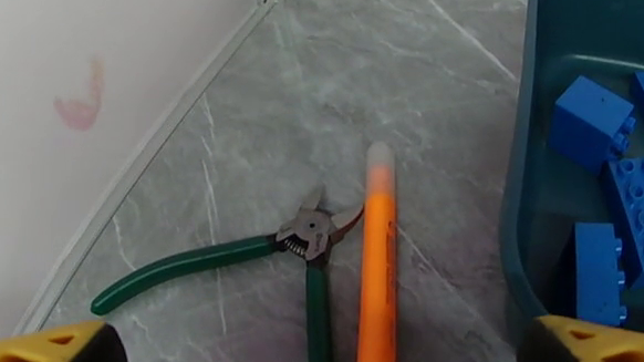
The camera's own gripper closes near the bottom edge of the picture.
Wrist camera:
Operator: For the teal tray seen at [595, 26], give the up-or-down offset from the gripper's boresight in the wrist image.
1. down 0.8 inches
2. up 0.8 inches
Robot: 2
Operator: How far across, left or right, is the teal tray seen at [595, 26] from the jaws?
1. left 7.0 inches
2. right 7.0 inches
Robot: 2
Operator: Relative to my fingertips, how far to the side is the lego seen at [642, 206]?
1. right 5.9 inches
2. left 5.9 inches
Robot: 1
Operator: How far ahead along the tool axis is the teal tray seen at [595, 26] from the TCP?
1. 8.0 inches
2. 3.9 inches
3. 32.9 inches
4. 16.2 inches
Robot: 1
Operator: How far in the gripper's pointing direction does the lego seen at [642, 206] lie beyond the fingertips?
1. 6.8 inches
2. 4.6 inches
3. 3.2 inches
Robot: 3
